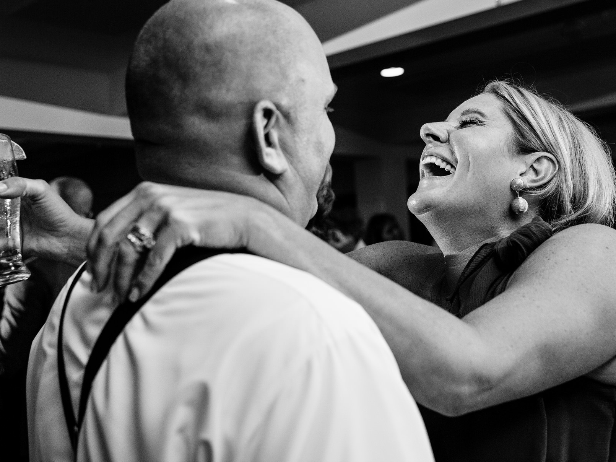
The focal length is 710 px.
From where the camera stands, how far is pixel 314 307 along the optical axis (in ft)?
2.26

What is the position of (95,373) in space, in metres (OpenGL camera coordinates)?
(-0.24, -0.16, -0.79)

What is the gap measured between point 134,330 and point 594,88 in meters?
7.75

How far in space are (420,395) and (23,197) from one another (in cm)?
82

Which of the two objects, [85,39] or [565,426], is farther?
[85,39]

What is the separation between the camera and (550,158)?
1.56m

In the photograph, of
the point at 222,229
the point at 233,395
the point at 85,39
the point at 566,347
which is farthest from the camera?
the point at 85,39

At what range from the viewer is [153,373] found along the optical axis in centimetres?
71

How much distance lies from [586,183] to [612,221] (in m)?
0.11

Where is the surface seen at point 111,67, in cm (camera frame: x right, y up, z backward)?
(-169, 141, -605)

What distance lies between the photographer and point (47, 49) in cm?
546

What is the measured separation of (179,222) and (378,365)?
0.87 feet

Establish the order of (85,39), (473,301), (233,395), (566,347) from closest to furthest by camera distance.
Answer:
(233,395)
(566,347)
(473,301)
(85,39)

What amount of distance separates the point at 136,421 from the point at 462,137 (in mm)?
1083

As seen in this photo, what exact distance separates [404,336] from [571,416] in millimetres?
497

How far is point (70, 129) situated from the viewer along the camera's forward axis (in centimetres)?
593

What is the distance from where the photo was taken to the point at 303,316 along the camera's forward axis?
0.68m

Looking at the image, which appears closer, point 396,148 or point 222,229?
point 222,229

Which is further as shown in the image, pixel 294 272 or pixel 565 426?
pixel 565 426

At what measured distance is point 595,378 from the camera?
4.11ft

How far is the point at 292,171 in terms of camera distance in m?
0.91

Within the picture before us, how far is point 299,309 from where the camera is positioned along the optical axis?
2.26 feet

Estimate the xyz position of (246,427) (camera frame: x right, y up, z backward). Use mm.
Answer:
(-58, -185, -668)
